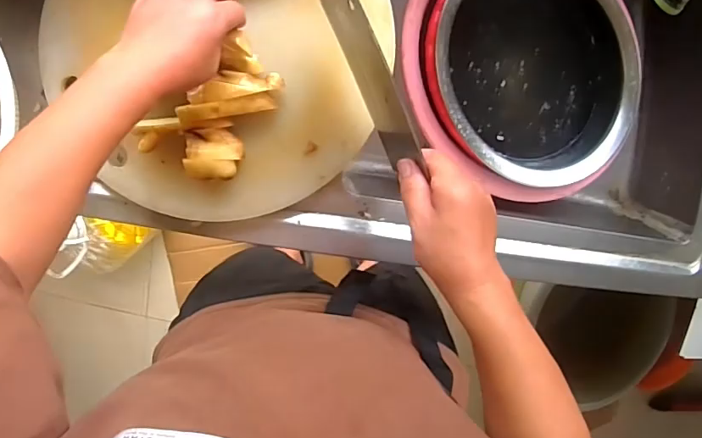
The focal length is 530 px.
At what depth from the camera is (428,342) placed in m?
0.59

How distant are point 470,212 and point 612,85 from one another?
42.9 cm

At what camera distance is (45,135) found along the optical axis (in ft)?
1.01

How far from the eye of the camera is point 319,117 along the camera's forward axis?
0.52 metres

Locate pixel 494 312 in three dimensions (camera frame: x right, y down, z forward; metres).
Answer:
(0.116, 0.072, 0.401)

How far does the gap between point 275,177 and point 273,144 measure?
3.3cm

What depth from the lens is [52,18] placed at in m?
0.45

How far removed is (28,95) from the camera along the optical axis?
0.48 meters

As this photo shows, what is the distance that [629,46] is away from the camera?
60.8 centimetres

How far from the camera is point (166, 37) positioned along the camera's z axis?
0.37m

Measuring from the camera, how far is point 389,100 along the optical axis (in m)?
0.44

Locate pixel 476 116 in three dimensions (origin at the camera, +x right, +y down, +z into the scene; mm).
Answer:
(173, -132, 684)

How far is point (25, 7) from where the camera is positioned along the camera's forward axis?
0.44m

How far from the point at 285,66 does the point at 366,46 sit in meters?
0.12

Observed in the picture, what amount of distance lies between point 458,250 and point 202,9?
279 mm

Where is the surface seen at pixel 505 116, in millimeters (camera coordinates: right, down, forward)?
(216, -133, 689)
